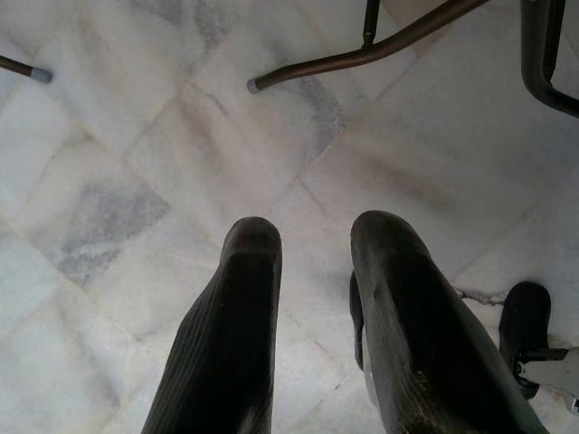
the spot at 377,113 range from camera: 0.639 m
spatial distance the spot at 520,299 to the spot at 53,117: 0.899 m
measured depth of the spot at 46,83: 0.698 m
